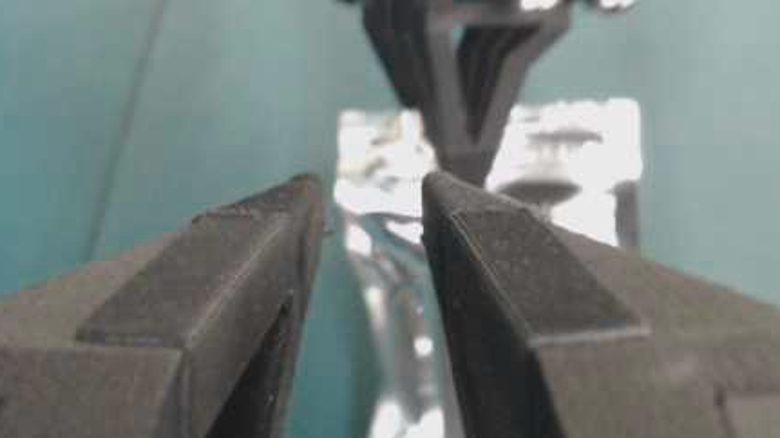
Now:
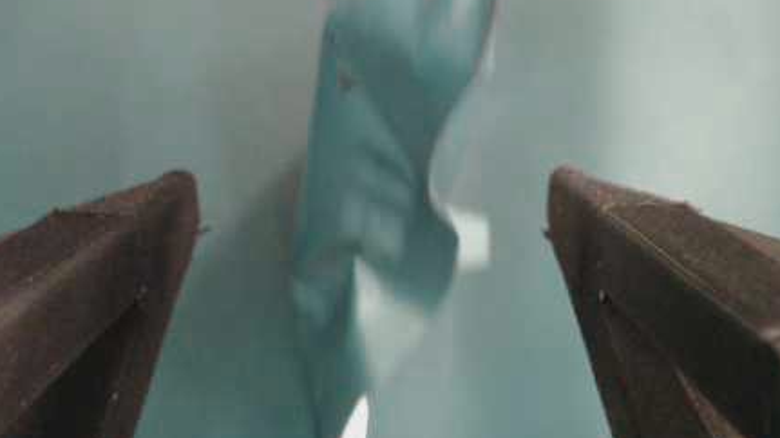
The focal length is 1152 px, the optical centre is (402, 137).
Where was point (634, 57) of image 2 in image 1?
hidden
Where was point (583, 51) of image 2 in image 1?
hidden
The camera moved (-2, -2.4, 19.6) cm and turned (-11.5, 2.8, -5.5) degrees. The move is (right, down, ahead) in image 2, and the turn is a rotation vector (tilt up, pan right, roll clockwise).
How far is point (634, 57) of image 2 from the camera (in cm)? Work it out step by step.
In image 1: hidden, so can't triangulate
Depth by eye ≈ 26.6 cm
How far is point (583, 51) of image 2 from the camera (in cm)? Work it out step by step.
In image 1: hidden, so can't triangulate
Depth by eye ≈ 26.5 cm
